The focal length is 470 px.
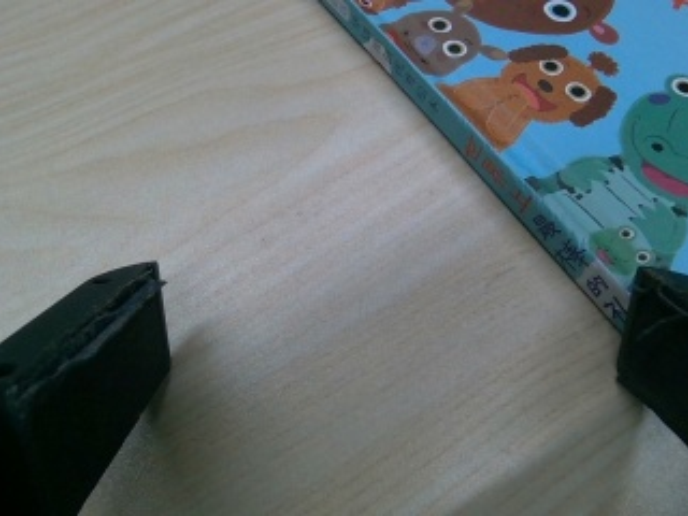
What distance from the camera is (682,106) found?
0.392ft

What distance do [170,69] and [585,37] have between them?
0.12 meters

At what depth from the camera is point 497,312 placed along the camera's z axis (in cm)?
10.2

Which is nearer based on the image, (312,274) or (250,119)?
(312,274)

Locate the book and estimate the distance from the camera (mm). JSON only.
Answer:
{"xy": [650, 130], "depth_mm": 116}

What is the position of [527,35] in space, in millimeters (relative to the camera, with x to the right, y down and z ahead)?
(52, -63, 130)

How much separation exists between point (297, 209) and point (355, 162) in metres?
0.02

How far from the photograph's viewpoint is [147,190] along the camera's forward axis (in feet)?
0.39

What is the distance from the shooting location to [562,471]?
0.290 feet

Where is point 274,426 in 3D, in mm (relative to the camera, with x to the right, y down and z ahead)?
(-14, 34, 94)

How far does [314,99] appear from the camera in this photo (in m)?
0.13

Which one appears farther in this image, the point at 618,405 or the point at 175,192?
the point at 175,192

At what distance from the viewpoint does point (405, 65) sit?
12.7 cm

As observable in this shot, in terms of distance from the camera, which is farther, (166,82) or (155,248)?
(166,82)

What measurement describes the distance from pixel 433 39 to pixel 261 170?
2.41 inches

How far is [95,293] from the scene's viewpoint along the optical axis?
2.90 inches

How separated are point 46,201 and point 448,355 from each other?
106 millimetres

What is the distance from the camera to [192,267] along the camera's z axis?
11.0cm
